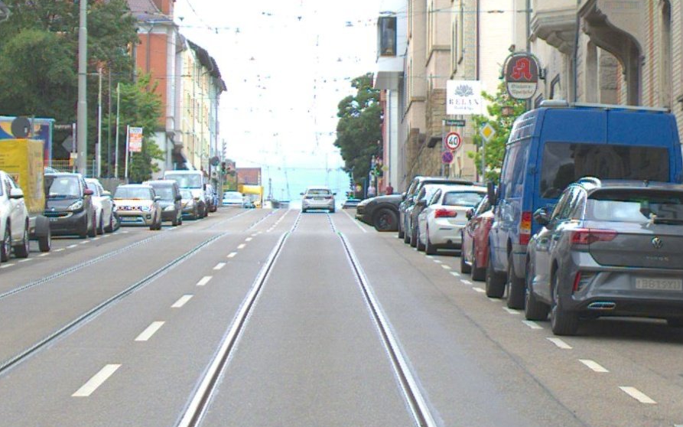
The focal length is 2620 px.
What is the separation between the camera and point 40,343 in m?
22.8

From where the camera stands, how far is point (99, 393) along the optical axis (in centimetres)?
1781

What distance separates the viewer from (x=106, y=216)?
6053cm

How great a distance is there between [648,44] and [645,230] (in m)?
24.2

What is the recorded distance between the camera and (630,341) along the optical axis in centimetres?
2496

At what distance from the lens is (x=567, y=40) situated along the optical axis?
66790 millimetres

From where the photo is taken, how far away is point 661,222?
82.4 ft

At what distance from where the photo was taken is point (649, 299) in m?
24.9

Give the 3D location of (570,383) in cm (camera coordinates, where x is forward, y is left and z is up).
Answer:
(1927, -169, -124)

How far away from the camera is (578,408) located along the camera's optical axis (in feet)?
57.2

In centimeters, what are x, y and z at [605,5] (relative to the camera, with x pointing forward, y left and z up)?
(5723, -576, 451)

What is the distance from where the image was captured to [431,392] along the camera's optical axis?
18.6m

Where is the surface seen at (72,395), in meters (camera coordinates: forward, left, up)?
(17.71, 1.82, -1.22)
